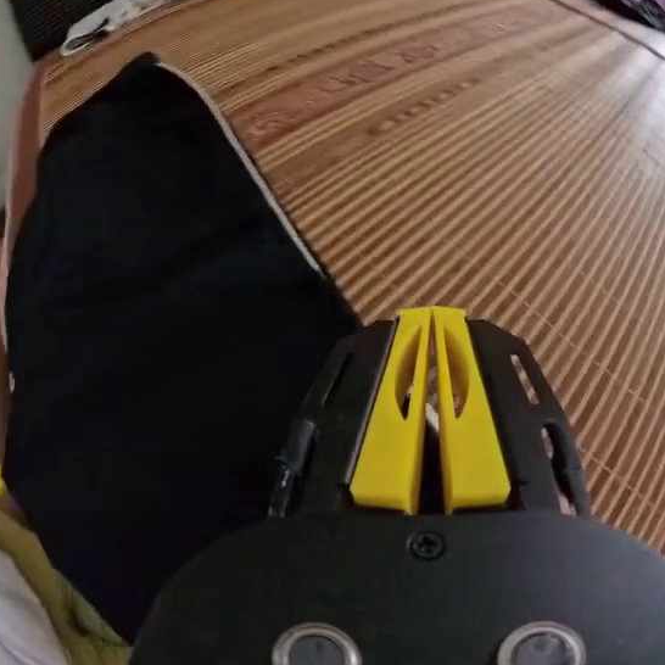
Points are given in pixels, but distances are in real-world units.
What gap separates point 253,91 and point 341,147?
0.535 ft

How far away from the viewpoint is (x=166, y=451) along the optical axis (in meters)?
0.209

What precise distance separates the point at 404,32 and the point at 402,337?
1.741 ft

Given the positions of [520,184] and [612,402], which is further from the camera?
[520,184]

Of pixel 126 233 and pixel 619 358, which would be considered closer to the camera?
pixel 619 358

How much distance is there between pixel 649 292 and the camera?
201 mm

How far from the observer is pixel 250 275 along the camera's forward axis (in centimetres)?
24.3

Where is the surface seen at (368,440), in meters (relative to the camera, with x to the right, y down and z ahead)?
(0.007, 0.024, 0.075)

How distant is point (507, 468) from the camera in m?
0.061

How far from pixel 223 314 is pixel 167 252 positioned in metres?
0.075

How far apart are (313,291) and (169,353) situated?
0.355 feet

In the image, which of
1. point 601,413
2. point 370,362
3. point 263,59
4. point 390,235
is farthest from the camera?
point 263,59

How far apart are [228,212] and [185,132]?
4.87 inches

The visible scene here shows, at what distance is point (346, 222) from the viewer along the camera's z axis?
0.261 meters

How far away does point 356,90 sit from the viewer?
32.7 centimetres

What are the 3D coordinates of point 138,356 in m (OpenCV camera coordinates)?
(-0.138, 0.021, 0.231)

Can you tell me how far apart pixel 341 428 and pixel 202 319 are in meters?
0.184

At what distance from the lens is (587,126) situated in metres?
0.273

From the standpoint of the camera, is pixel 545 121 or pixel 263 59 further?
pixel 263 59

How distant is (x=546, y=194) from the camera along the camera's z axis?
24.9 centimetres

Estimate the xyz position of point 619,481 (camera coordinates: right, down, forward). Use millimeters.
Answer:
(177, 110, 164)

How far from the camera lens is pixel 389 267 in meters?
0.243

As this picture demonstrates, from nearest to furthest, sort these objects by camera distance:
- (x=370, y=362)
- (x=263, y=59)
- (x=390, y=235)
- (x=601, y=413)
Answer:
(x=370, y=362), (x=601, y=413), (x=390, y=235), (x=263, y=59)
